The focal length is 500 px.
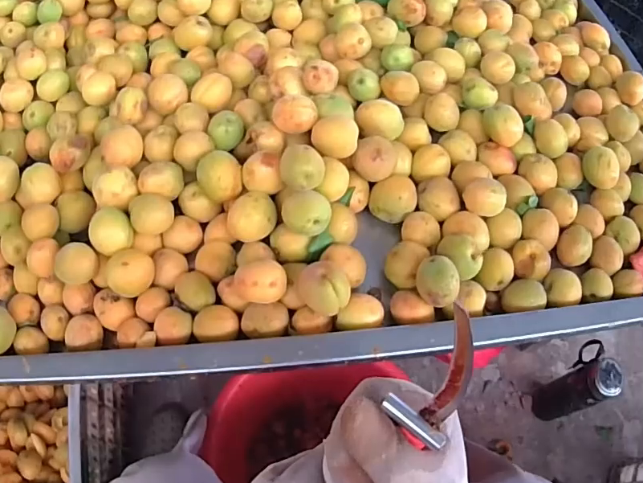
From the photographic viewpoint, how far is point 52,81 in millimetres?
560

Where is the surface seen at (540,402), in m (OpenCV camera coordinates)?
(0.408, 0.285, 0.809)

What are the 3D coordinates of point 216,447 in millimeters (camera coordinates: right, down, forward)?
(-128, 252, 560)

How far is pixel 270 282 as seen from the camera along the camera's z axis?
0.434 metres

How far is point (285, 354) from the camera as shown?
423 millimetres

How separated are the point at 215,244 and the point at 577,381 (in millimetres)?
604

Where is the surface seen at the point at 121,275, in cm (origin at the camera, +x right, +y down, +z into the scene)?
(-18.9, 2.9, 44.0)

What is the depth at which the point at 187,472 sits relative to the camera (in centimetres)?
36.7

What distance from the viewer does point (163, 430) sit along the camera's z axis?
76.8 centimetres

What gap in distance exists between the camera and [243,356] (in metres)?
0.419

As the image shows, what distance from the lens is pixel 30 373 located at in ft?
1.305

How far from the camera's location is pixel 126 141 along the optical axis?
496 millimetres

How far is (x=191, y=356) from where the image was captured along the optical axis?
16.19 inches
